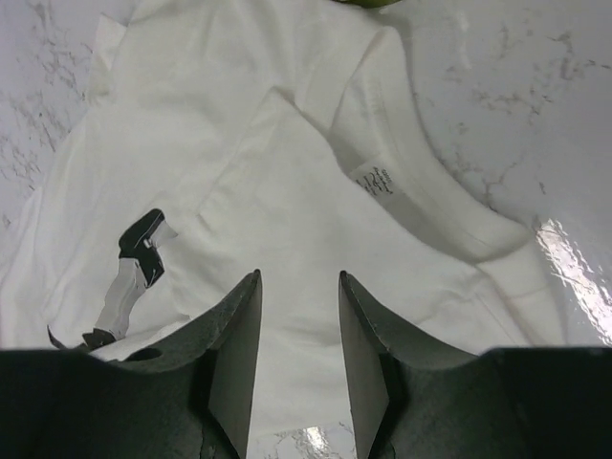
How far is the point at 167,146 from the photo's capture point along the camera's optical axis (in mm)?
333

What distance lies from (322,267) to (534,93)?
164 millimetres

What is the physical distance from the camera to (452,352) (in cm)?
7.5

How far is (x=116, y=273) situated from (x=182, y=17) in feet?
0.82

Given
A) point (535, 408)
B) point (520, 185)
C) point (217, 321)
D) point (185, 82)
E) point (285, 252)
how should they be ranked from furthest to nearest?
1. point (185, 82)
2. point (285, 252)
3. point (520, 185)
4. point (217, 321)
5. point (535, 408)

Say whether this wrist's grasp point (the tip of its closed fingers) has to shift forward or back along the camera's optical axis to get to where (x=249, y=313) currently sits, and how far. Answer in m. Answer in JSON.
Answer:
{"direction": "back", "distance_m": 0.036}

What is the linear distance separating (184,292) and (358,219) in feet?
0.58

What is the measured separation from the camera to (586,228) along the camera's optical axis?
0.19 meters

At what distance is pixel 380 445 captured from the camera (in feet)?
0.24

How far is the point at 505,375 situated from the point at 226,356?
2.42 inches

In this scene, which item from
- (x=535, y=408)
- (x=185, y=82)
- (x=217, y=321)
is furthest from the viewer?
(x=185, y=82)

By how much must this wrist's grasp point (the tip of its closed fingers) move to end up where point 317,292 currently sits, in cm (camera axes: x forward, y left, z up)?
(12.1, -1.2, -2.4)

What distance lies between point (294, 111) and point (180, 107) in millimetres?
120

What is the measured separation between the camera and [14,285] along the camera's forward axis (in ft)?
1.60

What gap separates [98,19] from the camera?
37.1cm

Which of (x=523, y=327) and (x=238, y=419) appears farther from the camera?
(x=523, y=327)

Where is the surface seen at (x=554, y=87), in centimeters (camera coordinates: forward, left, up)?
(19.4, -13.1, 7.5)

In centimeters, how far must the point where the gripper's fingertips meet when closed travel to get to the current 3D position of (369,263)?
11.0

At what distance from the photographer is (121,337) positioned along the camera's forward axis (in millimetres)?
385

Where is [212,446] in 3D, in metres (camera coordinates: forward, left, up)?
(0.072, 0.018, -0.042)

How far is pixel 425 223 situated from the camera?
23.1 cm

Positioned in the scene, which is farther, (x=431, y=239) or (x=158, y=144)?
(x=158, y=144)

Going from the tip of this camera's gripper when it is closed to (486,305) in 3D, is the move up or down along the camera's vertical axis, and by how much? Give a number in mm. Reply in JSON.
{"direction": "down", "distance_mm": 23}

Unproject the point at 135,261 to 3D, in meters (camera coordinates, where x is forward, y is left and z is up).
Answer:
(0.365, 0.166, -0.031)

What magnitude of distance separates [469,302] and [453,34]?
0.516ft

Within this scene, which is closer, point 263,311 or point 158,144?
point 263,311

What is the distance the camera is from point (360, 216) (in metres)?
0.25
